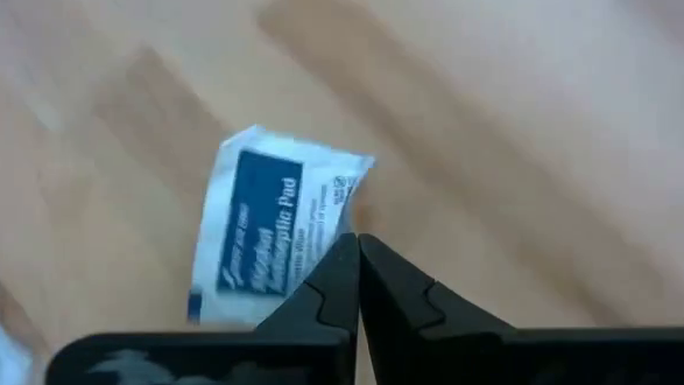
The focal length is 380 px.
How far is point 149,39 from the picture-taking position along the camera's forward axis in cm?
12.3

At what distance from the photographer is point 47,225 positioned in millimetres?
119

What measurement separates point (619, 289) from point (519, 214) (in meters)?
0.033

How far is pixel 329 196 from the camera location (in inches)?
4.21

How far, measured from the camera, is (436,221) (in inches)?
4.40

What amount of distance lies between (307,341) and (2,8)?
16.7cm

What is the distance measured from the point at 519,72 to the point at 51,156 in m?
0.151

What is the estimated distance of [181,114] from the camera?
12.0 centimetres

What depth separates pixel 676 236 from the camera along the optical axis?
0.107 meters

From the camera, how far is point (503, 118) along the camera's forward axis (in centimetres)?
11.3

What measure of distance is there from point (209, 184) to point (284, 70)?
0.043 metres

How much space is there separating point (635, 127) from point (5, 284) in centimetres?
19.9

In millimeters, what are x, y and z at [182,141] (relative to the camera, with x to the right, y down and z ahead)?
(-51, -16, 119)

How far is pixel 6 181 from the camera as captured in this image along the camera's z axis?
0.122 metres

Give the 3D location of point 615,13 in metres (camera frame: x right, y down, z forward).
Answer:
(0.081, -0.053, 0.114)

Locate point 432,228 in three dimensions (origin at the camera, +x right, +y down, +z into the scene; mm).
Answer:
(26, 10, 112)

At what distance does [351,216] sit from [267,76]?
51mm

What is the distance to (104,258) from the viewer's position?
117mm
